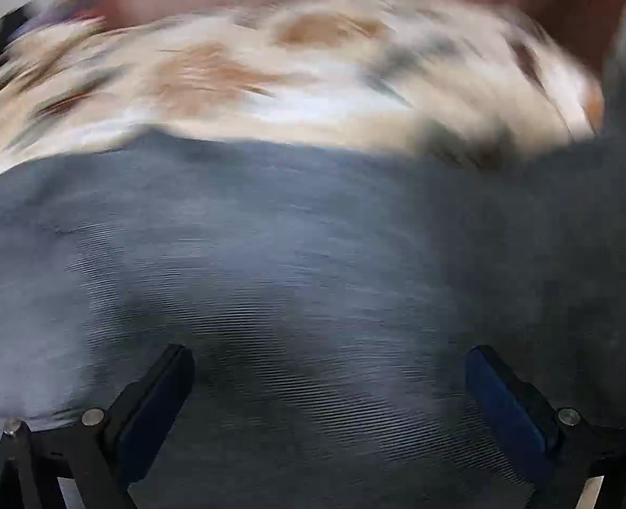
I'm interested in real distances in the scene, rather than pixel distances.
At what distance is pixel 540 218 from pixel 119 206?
0.244 metres

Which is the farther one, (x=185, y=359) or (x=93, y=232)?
(x=93, y=232)

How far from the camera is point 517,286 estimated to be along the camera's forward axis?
0.142 m

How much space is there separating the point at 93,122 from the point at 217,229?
191mm

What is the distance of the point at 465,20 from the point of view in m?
0.371

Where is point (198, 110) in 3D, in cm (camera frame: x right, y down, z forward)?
(-8.9, -11.0, 22.5)

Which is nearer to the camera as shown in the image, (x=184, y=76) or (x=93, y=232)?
(x=93, y=232)

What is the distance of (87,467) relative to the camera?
4.8 centimetres

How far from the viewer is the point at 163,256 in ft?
0.490

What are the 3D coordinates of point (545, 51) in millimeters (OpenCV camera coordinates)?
(362, -322, 345)

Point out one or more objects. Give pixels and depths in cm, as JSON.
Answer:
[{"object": "patterned bedspread", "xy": [233, 69], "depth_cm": 26.2}]

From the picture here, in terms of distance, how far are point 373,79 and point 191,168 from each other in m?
0.174

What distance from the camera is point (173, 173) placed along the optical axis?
0.553 ft

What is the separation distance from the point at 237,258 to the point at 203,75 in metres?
0.209

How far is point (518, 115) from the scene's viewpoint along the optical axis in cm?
20.1

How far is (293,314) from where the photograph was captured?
0.440ft

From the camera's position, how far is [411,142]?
205 millimetres
